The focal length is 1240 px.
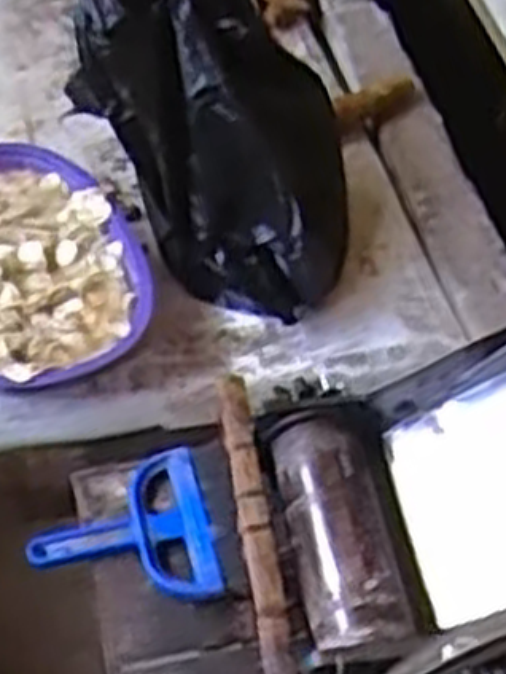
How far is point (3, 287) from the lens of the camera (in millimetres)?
1083

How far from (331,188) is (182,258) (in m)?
0.15

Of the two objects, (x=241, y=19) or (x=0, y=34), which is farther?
(x=0, y=34)

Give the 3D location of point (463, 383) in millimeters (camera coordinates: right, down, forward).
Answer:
(128, 28, 762)

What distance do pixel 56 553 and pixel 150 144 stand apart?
1.217 feet

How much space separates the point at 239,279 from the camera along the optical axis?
1.15 meters

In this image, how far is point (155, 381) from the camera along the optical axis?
1.12m

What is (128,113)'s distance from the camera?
1083mm

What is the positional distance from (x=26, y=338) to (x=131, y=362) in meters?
0.12

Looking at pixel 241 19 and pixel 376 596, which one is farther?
pixel 241 19

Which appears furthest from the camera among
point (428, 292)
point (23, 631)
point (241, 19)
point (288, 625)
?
point (23, 631)

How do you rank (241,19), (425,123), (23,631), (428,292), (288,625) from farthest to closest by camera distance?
(23,631)
(425,123)
(428,292)
(241,19)
(288,625)

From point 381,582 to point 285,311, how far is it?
0.47 meters

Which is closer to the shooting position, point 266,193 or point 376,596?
point 376,596

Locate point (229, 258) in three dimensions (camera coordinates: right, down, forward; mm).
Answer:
(-22, -72, 1139)

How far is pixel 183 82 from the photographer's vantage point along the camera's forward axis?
1.05 metres

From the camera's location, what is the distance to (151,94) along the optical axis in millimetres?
1067

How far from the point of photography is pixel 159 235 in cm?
117.8

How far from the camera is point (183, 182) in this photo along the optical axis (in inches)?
43.29

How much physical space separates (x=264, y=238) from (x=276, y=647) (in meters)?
0.52

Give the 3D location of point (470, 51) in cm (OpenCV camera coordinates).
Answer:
(25.0, -32.9, 142.3)

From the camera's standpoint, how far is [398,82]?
1.41 metres
